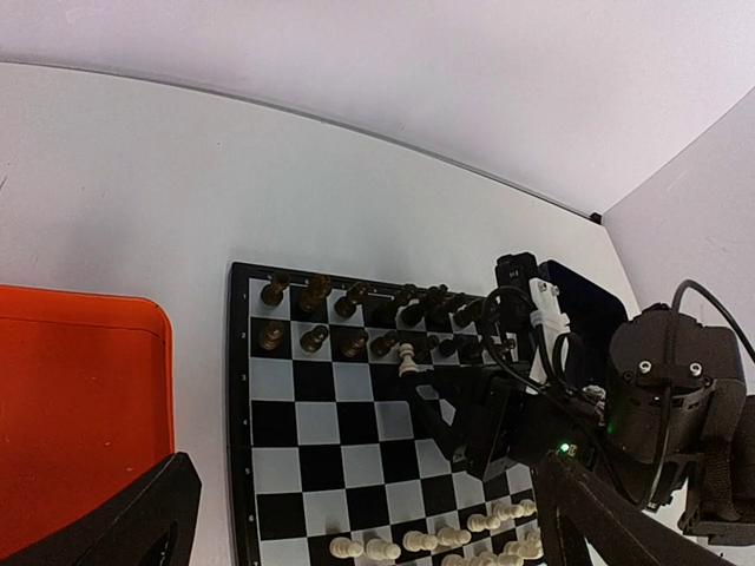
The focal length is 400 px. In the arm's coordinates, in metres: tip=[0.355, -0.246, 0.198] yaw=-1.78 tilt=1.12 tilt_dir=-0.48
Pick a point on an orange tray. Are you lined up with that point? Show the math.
Orange tray: at (85, 359)
Going straight down, the gripper lands at: (232, 498)
Offset right in the image ≈ -0.116 m
Offset up in the image ≈ 0.073 m
Image right, in the arm's axes = (cos(yaw), sin(yaw)) = (cos(-1.78), sin(-1.78)) = (-0.208, -0.978)
Image up, in the arm's axes = (-sin(yaw), cos(yaw)) = (0.978, -0.208)
Move = offset right * image right + offset up * image up = -0.116 * (-0.208, -0.978) + 0.073 * (0.978, -0.208) = (0.096, 0.098) m
Target = tip + move = (0.355, -0.246) + (0.096, 0.098) = (0.451, -0.148) m
Length of the move = sqrt(0.096^2 + 0.098^2) = 0.137 m
Lined up (within 0.02 m)? 0.137 >= 0.02, so no
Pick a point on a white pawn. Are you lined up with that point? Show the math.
White pawn: at (415, 541)
Going straight down, the gripper lands at: (232, 498)
Offset right in the image ≈ 0.130 m
Offset up in the image ≈ -0.027 m
Image right, in the arm's axes = (cos(yaw), sin(yaw)) = (cos(-1.78), sin(-1.78)) = (-0.208, -0.978)
Image up, in the arm's axes = (-sin(yaw), cos(yaw)) = (0.978, -0.208)
Move = offset right * image right + offset up * image up = 0.130 * (-0.208, -0.978) + (-0.027) * (0.978, -0.208) = (-0.053, -0.122) m
Target = tip + move = (0.355, -0.246) + (-0.053, -0.122) = (0.302, -0.368) m
Length of the move = sqrt((-0.053)^2 + (-0.122)^2) = 0.133 m
Lined up (within 0.02 m)? 0.133 >= 0.02, so no
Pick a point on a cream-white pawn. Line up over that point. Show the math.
Cream-white pawn: at (345, 547)
Going straight down, the gripper lands at: (232, 498)
Offset right in the image ≈ 0.074 m
Offset up in the image ≈ -0.028 m
Image right, in the arm's axes = (cos(yaw), sin(yaw)) = (cos(-1.78), sin(-1.78)) = (-0.208, -0.978)
Image up, in the arm's axes = (-sin(yaw), cos(yaw)) = (0.978, -0.208)
Move = offset right * image right + offset up * image up = 0.074 * (-0.208, -0.978) + (-0.028) * (0.978, -0.208) = (-0.043, -0.067) m
Target = tip + move = (0.355, -0.246) + (-0.043, -0.067) = (0.312, -0.313) m
Length of the move = sqrt((-0.043)^2 + (-0.067)^2) = 0.080 m
Lined up before the move (within 0.02 m)? 0.080 >= 0.02, so no
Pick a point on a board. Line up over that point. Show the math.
Board: at (332, 456)
Going straight down, the gripper lands at: (232, 498)
Offset right in the image ≈ 0.067 m
Offset up in the image ≈ 0.037 m
Image right, in the arm's axes = (cos(yaw), sin(yaw)) = (cos(-1.78), sin(-1.78)) = (-0.208, -0.978)
Image up, in the arm's axes = (-sin(yaw), cos(yaw)) = (0.978, -0.208)
Move = offset right * image right + offset up * image up = 0.067 * (-0.208, -0.978) + 0.037 * (0.978, -0.208) = (0.022, -0.073) m
Target = tip + move = (0.355, -0.246) + (0.022, -0.073) = (0.377, -0.319) m
Length of the move = sqrt(0.022^2 + (-0.073)^2) = 0.076 m
Lined up before the move (within 0.02 m)? 0.076 >= 0.02, so no
